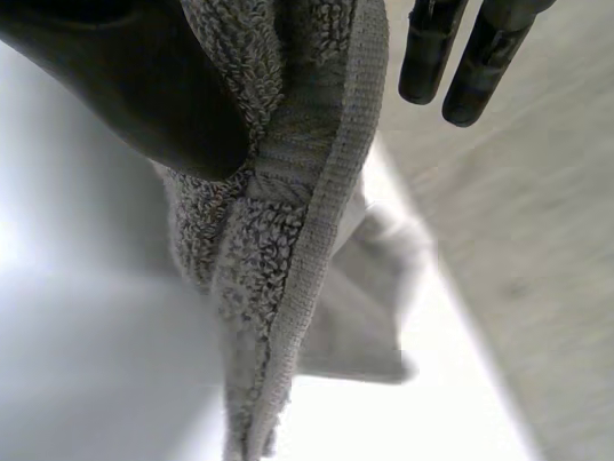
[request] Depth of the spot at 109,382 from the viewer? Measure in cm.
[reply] Close to 23.2 cm.
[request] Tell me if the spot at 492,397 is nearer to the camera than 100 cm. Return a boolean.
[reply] True
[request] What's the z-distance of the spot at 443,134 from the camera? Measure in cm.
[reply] Roughly 69.0 cm.
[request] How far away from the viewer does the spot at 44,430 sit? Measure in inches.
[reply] It's roughly 8.0 in from the lens.
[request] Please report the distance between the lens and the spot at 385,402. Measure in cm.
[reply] 40.1 cm or so.
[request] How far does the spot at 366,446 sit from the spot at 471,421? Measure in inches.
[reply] About 7.8 in apart.
